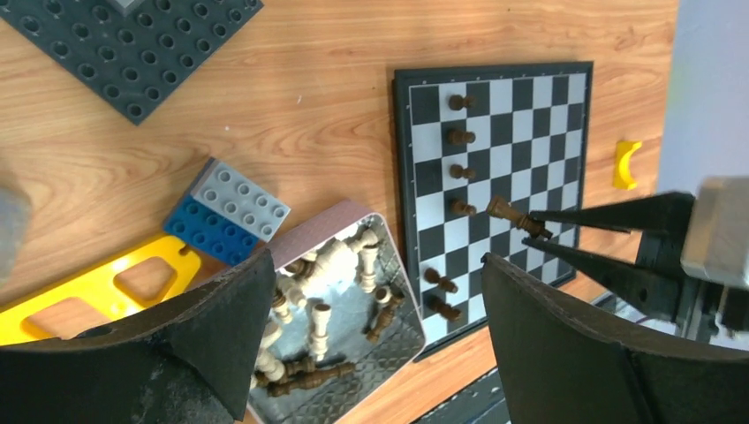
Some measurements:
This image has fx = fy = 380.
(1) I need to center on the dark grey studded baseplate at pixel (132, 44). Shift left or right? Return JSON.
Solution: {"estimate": "left"}
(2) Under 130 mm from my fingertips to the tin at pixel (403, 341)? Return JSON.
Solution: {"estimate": false}
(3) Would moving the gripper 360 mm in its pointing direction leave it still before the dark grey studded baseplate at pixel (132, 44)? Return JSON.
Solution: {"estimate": false}
